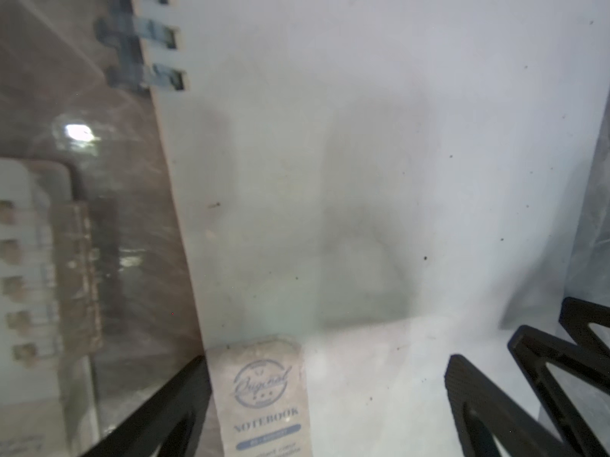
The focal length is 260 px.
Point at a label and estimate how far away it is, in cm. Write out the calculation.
Pixel: (256, 372)
Edge pixels: (216, 407), (307, 394)
Size in the image = √((307 − 216)² + (407 − 394)²) = 92 px
Actual size ≈ 3.6 cm
Depth = focal length × actual size ÷ size in the image = 260 × 3.6 ÷ 92 = 10.2 cm
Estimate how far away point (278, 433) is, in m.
0.11
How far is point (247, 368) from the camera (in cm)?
10.1
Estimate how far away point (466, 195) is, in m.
0.11
